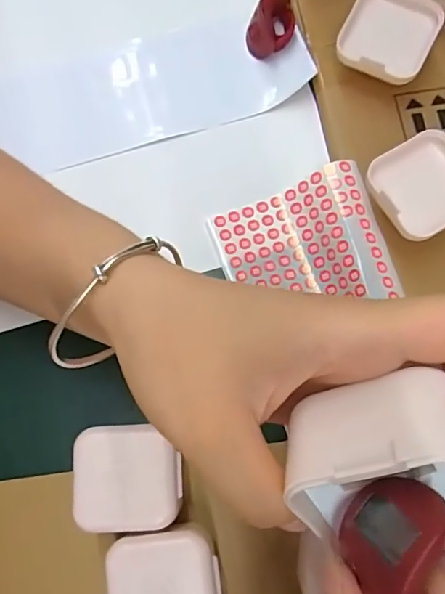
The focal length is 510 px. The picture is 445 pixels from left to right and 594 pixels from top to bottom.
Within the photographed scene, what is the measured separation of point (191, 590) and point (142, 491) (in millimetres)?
55

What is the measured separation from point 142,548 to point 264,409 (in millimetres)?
143

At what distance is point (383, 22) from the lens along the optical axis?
34.6 centimetres

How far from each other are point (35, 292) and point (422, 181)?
227mm

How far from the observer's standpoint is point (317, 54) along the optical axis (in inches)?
14.78

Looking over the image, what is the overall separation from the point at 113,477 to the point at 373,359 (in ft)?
0.55

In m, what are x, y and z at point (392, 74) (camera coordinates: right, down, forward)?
(0.106, -0.136, 0.334)

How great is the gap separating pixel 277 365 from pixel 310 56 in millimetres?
300

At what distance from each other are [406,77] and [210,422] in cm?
28.2

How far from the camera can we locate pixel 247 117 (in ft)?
1.23

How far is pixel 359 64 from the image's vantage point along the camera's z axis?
1.109ft

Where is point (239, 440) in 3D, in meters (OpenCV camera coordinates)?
(0.005, 0.042, 0.145)

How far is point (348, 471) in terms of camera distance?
0.13 m

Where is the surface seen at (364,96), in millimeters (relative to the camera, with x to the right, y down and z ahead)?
(97, -134, 364)

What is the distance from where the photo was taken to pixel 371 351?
0.463ft

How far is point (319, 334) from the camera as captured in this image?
143 millimetres

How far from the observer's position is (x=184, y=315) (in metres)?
0.16

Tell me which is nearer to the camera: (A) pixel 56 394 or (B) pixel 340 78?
(A) pixel 56 394

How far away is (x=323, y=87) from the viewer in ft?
1.20
